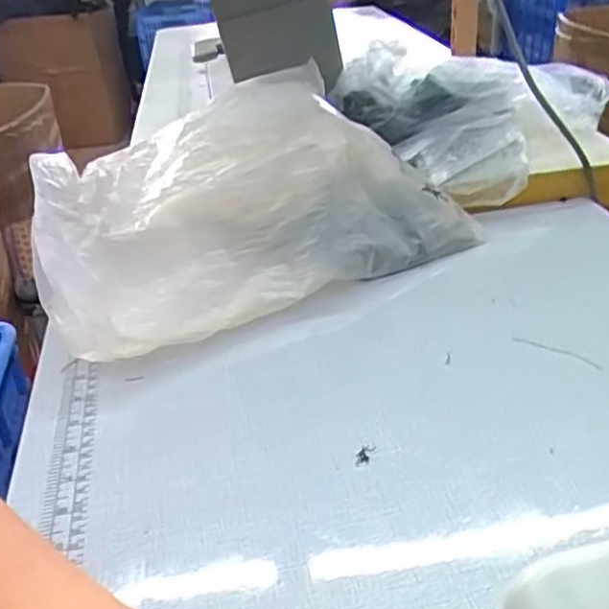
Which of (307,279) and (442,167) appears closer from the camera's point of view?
(307,279)

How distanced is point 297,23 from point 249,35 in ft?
0.219

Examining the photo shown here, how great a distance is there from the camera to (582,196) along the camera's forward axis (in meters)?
0.689

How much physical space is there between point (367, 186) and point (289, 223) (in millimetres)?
83

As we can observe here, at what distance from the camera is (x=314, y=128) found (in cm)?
63.2

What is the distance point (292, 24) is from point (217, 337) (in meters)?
0.535

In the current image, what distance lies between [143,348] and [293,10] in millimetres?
533

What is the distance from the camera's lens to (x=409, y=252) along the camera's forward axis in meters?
0.588

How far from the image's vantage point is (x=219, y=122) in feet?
2.182

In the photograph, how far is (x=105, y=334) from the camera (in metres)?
0.469

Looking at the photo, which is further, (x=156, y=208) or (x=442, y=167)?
(x=442, y=167)

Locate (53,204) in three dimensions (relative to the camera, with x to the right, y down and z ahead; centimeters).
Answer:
(-19.3, -7.7, 50.8)

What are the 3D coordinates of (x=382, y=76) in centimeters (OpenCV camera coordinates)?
(9.5, -27.8, 80.5)

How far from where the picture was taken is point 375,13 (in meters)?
1.730

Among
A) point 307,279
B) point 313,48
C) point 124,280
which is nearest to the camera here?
point 124,280

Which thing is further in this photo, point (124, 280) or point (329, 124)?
point (329, 124)

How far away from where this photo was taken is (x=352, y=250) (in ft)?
1.839

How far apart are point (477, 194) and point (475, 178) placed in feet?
0.104

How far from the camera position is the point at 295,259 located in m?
0.550

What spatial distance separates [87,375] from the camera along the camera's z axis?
0.484 m

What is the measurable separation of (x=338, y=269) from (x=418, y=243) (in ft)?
0.296

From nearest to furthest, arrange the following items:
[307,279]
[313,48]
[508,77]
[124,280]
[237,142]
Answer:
[124,280]
[307,279]
[237,142]
[508,77]
[313,48]

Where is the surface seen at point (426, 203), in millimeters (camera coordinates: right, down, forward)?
(113, -94, 615)
